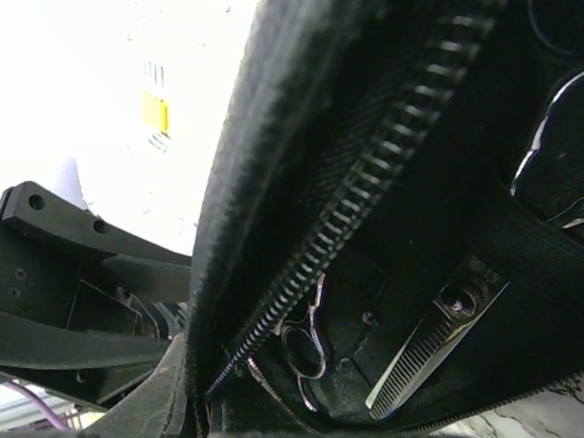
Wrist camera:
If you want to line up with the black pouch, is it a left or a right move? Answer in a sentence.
In this image, the black pouch sits on the gripper's right.
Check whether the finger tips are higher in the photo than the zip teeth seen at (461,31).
No.
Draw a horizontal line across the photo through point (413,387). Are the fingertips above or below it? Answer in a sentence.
In the photo, the fingertips are above point (413,387).
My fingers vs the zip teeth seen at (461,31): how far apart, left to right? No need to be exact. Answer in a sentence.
Taken left-right from the claw, the zip teeth seen at (461,31) is located 35 millimetres to the right.
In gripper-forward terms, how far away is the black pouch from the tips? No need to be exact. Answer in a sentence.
In the gripper's forward direction, the gap from the tips to the black pouch measures 9 millimetres.
